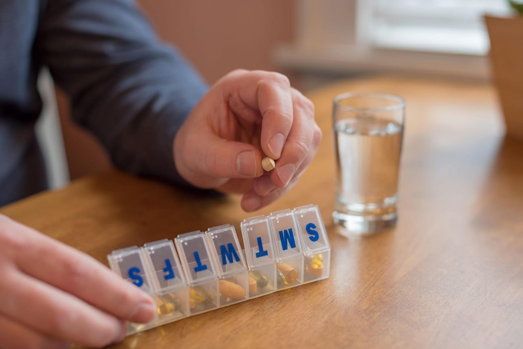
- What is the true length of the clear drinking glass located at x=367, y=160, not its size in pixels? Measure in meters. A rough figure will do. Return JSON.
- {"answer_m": 0.11}
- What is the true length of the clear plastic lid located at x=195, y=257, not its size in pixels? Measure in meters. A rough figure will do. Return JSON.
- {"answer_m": 0.03}
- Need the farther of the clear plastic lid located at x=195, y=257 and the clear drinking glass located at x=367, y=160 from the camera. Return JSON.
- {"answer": "clear drinking glass"}
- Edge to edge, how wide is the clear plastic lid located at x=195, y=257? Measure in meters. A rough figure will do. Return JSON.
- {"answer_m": 0.02}
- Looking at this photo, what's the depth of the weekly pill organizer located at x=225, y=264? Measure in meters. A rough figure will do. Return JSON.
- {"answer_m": 0.51}
